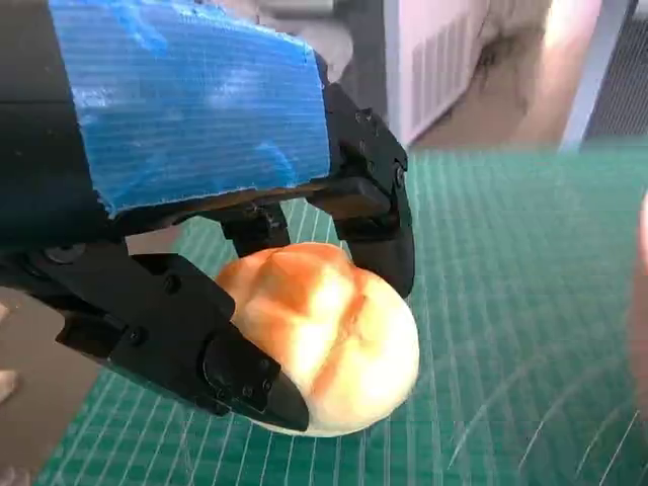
**Question:** the depth at point (599,69) in millimetres?
**Answer:** ~940 millimeters

**Question:** How far apart are point (599,69) and point (601,426) in real space, point to point in millimetres?
**Answer:** ~1081 millimeters

**Question:** Find the distance between point (477,168) and point (372,61). [millimetres]
**Answer:** ~1119 millimeters

